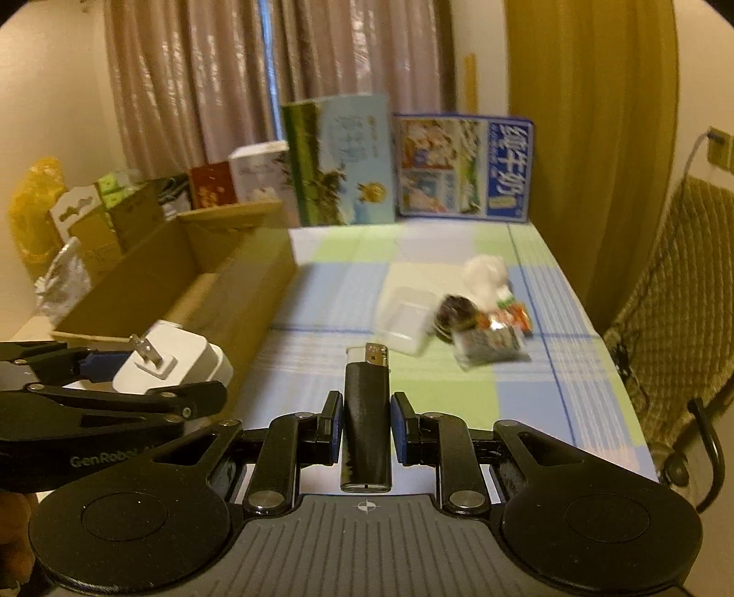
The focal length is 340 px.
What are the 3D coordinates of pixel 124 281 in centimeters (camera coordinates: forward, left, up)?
(40.8, 35.4, 5.2)

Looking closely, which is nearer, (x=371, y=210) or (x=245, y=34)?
(x=371, y=210)

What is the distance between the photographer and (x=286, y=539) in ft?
0.152

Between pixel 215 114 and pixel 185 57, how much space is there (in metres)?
0.389

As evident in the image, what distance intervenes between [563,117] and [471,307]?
573 mm

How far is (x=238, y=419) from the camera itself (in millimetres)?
344

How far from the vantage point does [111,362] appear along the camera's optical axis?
16.5 cm

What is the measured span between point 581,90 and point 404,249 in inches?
22.97

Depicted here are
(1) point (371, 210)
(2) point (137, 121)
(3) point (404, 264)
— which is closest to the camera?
(3) point (404, 264)

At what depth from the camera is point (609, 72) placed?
486 mm

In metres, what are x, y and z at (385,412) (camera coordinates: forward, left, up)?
(0.131, -0.007, -0.037)

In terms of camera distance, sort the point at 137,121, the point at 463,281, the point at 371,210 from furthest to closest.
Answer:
the point at 137,121, the point at 371,210, the point at 463,281

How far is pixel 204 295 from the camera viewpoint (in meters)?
0.297

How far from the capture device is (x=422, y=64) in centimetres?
119.3

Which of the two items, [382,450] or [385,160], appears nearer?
[382,450]

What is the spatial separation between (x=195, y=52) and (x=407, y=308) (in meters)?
1.727

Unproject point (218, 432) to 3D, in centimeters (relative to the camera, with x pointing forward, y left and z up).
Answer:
(8.2, 4.0, -3.1)

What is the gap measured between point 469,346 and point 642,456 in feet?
0.788

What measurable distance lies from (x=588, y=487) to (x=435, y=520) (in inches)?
1.31

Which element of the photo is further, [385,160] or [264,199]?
[264,199]

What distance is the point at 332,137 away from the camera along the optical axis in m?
0.592

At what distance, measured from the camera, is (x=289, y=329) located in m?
0.460

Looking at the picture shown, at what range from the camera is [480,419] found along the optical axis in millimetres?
321
